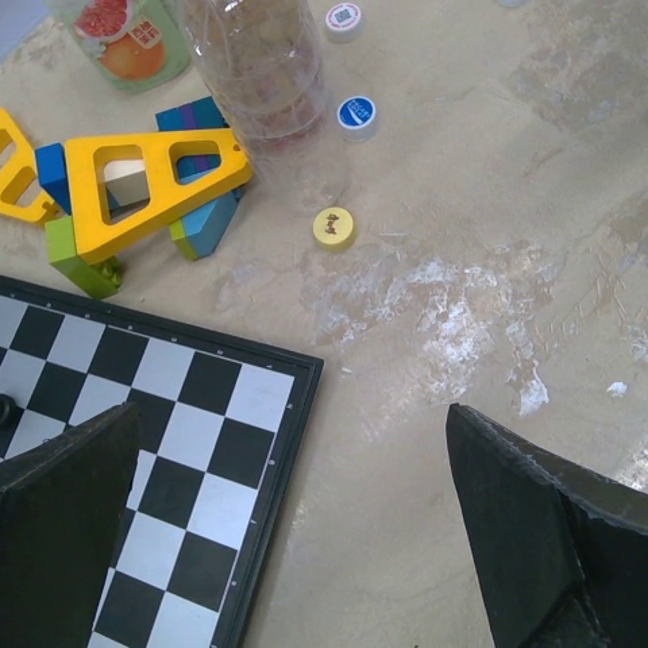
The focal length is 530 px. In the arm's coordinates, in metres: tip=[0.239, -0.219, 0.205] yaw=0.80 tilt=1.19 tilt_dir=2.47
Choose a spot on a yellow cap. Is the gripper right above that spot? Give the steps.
Yellow cap: at (334, 230)
Spot straight below the gripper: (376, 466)
Offset right in the picture ≈ -0.021 m
Offset up in the picture ≈ 0.158 m
Picture right, in the arm's axes = (cos(yaw), sin(yaw)) = (cos(0.80), sin(0.80)) = (0.697, 0.717)
Picture up, in the arm's axes = (-sin(yaw), cos(yaw)) = (-0.717, 0.697)
Move = offset right × picture right + offset up × picture up = -0.021 × (0.697, 0.717) + 0.158 × (-0.717, 0.697) = (-0.128, 0.095) m
Goal = tip + move = (0.239, -0.219) + (-0.128, 0.095) = (0.111, -0.124) m
Distance to move = √((-0.128)² + 0.095²) = 0.159 m
Lined up (within 0.02 m)? 0.159 ≥ 0.02, so no
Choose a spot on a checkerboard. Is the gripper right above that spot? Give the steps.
Checkerboard: at (223, 401)
Spot straight below the gripper: (376, 466)
Offset right in the picture ≈ -0.093 m
Offset up in the picture ≈ 0.041 m
Picture right, in the arm's axes = (cos(yaw), sin(yaw)) = (cos(0.80), sin(0.80)) = (0.697, 0.717)
Picture up, in the arm's axes = (-sin(yaw), cos(yaw)) = (-0.717, 0.697)
Move = offset right × picture right + offset up × picture up = -0.093 × (0.697, 0.717) + 0.041 × (-0.717, 0.697) = (-0.094, -0.038) m
Goal = tip + move = (0.239, -0.219) + (-0.094, -0.038) = (0.145, -0.257) m
Distance to move = √((-0.094)² + (-0.038)²) = 0.101 m
Lined up (within 0.02 m)? 0.101 ≥ 0.02, so no
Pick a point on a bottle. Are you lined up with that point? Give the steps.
Bottle: at (255, 47)
Spot straight below the gripper: (376, 466)
Offset right in the picture ≈ -0.027 m
Offset up in the picture ≈ 0.172 m
Picture right, in the arm's axes = (cos(yaw), sin(yaw)) = (cos(0.80), sin(0.80)) = (0.697, 0.717)
Picture up, in the arm's axes = (-sin(yaw), cos(yaw)) = (-0.717, 0.697)
Move = offset right × picture right + offset up × picture up = -0.027 × (0.697, 0.717) + 0.172 × (-0.717, 0.697) = (-0.142, 0.101) m
Goal = tip + move = (0.239, -0.219) + (-0.142, 0.101) = (0.097, -0.118) m
Distance to move = √((-0.142)² + 0.101²) = 0.174 m
Lined up (within 0.02 m)? 0.174 ≥ 0.02, so no
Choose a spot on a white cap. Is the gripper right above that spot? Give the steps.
White cap: at (343, 20)
Spot straight below the gripper: (376, 466)
Offset right in the picture ≈ -0.011 m
Offset up in the picture ≈ 0.342 m
Picture right, in the arm's axes = (cos(yaw), sin(yaw)) = (cos(0.80), sin(0.80)) = (0.697, 0.717)
Picture up, in the arm's axes = (-sin(yaw), cos(yaw)) = (-0.717, 0.697)
Move = offset right × picture right + offset up × picture up = -0.011 × (0.697, 0.717) + 0.342 × (-0.717, 0.697) = (-0.253, 0.230) m
Goal = tip + move = (0.239, -0.219) + (-0.253, 0.230) = (-0.014, 0.011) m
Distance to move = √((-0.253)² + 0.230²) = 0.342 m
Lined up (within 0.02 m)? 0.342 ≥ 0.02, so no
